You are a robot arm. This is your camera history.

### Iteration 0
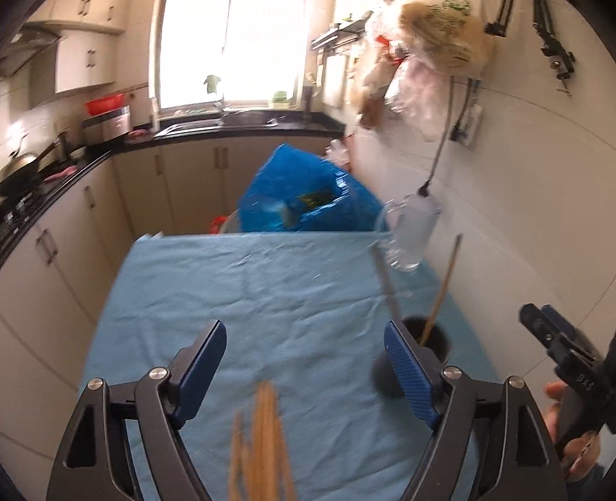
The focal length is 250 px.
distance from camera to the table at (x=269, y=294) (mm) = 424

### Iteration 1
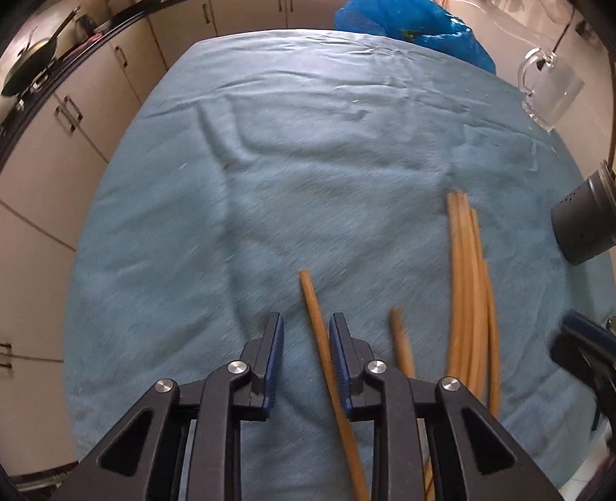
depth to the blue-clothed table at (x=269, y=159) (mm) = 168
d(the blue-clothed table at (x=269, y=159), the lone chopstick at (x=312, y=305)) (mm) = 108
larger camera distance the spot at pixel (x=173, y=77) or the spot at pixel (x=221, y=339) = spot at pixel (x=173, y=77)
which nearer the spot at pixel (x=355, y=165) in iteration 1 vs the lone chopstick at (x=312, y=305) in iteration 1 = lone chopstick at (x=312, y=305) in iteration 1
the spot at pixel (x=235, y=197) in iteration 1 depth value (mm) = 155
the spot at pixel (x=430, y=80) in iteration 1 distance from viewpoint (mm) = 231
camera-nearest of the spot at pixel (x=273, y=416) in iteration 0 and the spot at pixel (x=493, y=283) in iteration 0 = spot at pixel (x=273, y=416) in iteration 0
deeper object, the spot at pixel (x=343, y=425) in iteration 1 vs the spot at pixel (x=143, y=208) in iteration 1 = spot at pixel (x=143, y=208) in iteration 1
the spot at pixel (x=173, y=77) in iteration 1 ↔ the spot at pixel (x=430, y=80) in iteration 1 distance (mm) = 333
